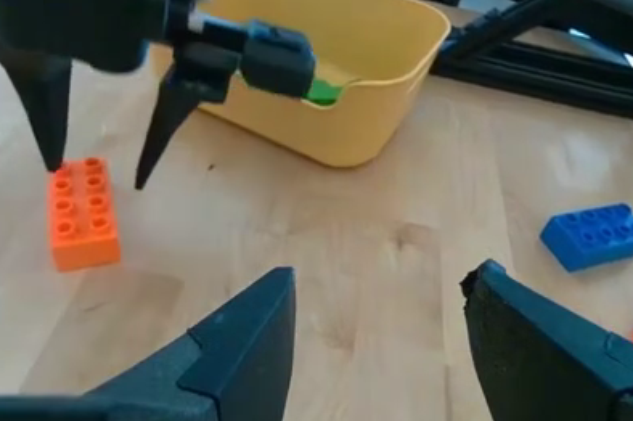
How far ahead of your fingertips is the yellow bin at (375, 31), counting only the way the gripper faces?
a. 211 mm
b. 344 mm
b
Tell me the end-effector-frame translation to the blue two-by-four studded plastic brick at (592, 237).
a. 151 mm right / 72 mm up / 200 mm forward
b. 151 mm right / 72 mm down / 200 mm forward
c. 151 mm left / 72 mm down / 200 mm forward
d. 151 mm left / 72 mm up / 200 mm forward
b
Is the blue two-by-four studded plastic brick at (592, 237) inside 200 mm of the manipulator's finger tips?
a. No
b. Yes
a
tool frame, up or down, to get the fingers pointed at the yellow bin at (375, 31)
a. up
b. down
a
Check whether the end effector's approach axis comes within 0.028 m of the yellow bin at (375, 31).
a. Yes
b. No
b
